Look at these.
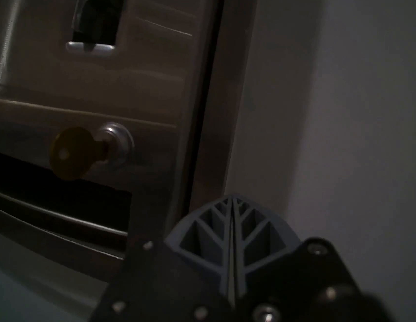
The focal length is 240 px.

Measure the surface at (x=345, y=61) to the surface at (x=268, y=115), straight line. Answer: It comes to 74 mm.
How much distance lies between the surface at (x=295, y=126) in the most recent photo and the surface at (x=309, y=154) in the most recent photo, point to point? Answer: ~25 mm
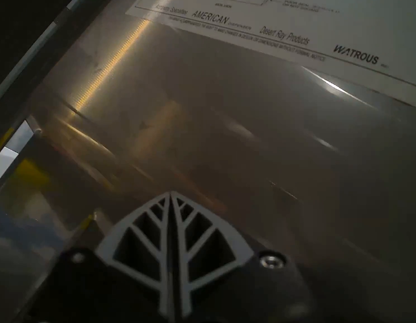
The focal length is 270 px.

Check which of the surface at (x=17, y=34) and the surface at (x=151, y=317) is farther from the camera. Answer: The surface at (x=17, y=34) is further.
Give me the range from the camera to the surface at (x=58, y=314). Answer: The depth is 58 mm.
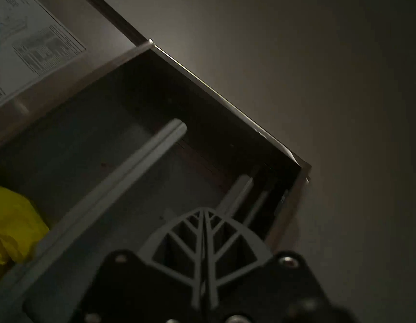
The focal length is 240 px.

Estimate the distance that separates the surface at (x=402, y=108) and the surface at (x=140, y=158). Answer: About 689 mm, straight-line.
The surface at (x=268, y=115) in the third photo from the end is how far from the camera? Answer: Its depth is about 174 mm.
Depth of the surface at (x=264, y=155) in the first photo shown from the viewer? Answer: 179 mm, roughly.
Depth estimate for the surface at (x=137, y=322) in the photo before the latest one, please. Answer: The camera is 58 mm from the surface at (x=137, y=322) in the photo before the latest one.
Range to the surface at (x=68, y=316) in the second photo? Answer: It's roughly 57 mm from the lens.
